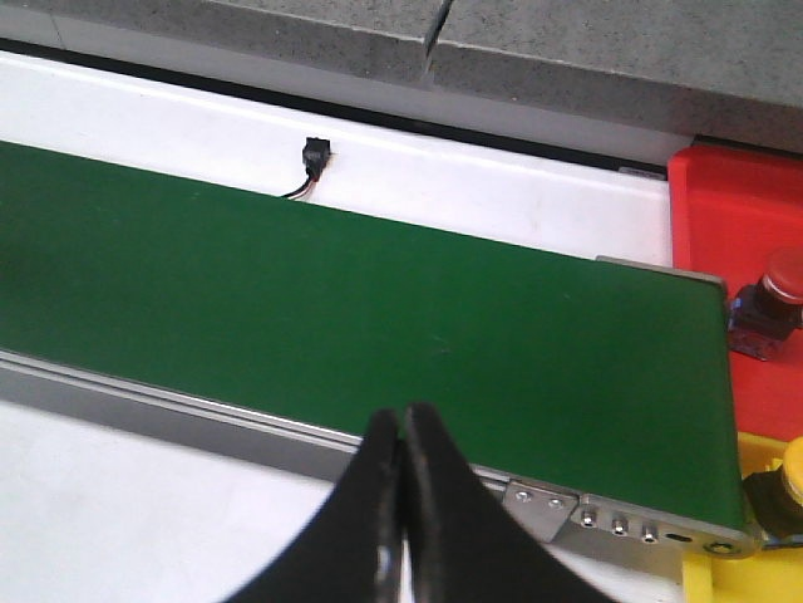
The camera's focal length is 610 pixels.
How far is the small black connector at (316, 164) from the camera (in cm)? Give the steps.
True size ≈ 3.7 cm
Endpoints: (316, 138), (316, 181)
Apparent size = 181 - 138 = 43 px
Distance from the camera = focal length * true size / apparent size = 610 * 3.7 / 43 = 52.5 cm
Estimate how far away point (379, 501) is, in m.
0.081
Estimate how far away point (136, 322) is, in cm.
33.4
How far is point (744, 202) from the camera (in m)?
0.489
